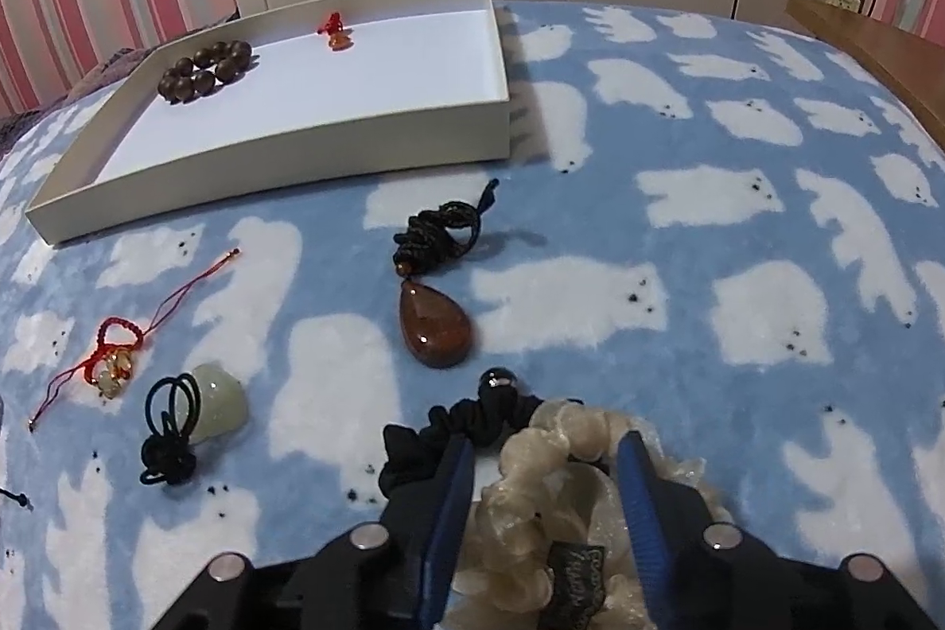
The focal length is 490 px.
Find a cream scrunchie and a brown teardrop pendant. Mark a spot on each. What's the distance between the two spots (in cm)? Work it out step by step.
Cream scrunchie: pixel (582, 542), depth ~ 11.6 cm
Brown teardrop pendant: pixel (435, 324), depth ~ 17.1 cm
Offset across the image ~ 7.3 cm
Depth offset = 17.1 - 11.6 = 5.5 cm
Total distance = sqrt(offset across the image**2 + depth offset**2) = sqrt(7.3**2 + 5.5**2) = 9.1 cm
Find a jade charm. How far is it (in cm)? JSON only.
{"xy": [220, 403], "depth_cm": 15.4}
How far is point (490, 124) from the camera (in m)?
0.22
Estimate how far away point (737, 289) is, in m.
0.19
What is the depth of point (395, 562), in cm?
6.8
